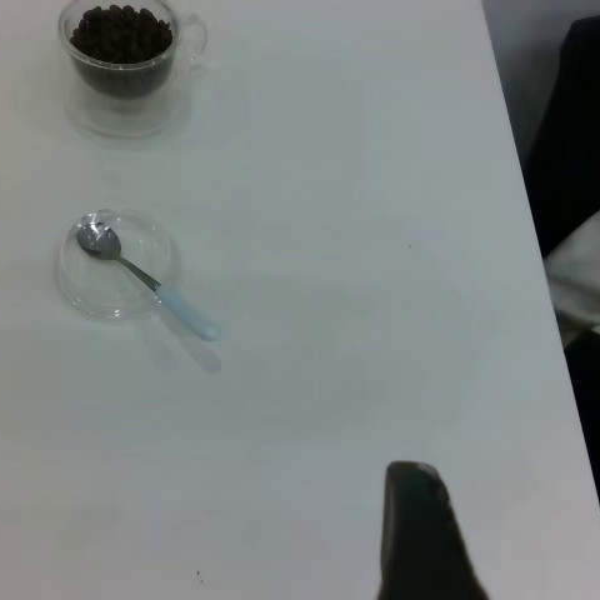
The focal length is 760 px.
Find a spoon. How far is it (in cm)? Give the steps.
Pixel: (99, 240)
Edge pixels: (81, 226), (219, 337)
Apparent size = √((219 - 81)² + (337 - 226)²) = 177 px
Real size ≈ 12.8 cm
Distance = focal length × real size / apparent size = 760 × 12.8 / 177 = 55.0 cm
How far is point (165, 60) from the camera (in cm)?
54.5
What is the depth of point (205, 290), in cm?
53.2
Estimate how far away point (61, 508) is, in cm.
44.8
